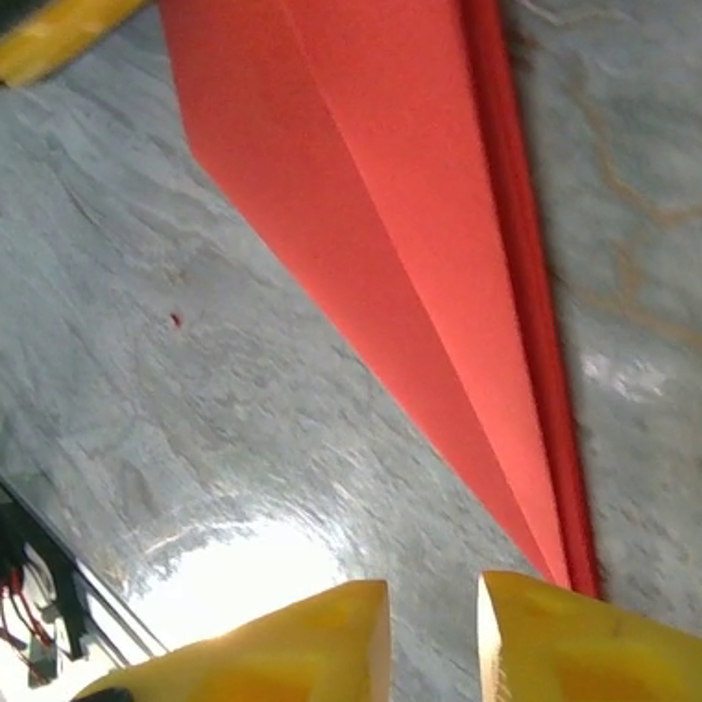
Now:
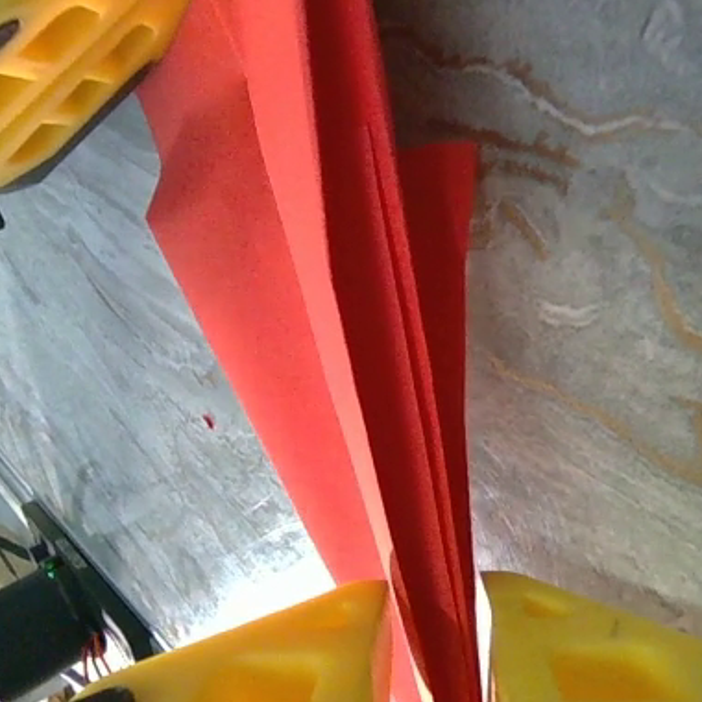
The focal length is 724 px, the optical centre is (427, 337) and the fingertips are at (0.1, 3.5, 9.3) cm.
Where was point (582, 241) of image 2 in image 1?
[540, 112]
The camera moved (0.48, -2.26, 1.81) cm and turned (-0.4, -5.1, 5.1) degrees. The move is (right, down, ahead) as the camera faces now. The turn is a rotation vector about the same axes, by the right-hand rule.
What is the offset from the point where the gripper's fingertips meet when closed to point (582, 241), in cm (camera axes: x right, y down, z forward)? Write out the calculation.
In image 1: (540, 112)
Lens distortion: small
Without the rotation = (540, 112) rotated by (0.4, 5.1, -5.1) degrees = (586, 90)
Disparity in y = 90 − 241 = -151 px
Pixels from centre = 90 − 337 = -247 px
Depth = (focal length × move down − pixels from centre × move ahead) ÷ disparity = (724 × (-2.26) − (-247) × 1.81) ÷ (-151) = (-1636.24 − (-447.07)) ÷ (-151) = -1189.17 ÷ (-151) = 7.9 cm
Right of the camera = (x − centre x) × depth ÷ focal length = (582 − 427) × 7.9 ÷ 724 = 1.7 cm
Down from the camera = (y − centre y) × depth ÷ focal length = (241 − 337) × 7.9 ÷ 724 = -1.0 cm
Offset = (right, down, depth) − fingertips = (1.7, -1.0, 7.9) − (0.1, 3.5, 9.3) = (1.6, -4.5, -1.4) cm
Would the fingertips close on that exact spot? no
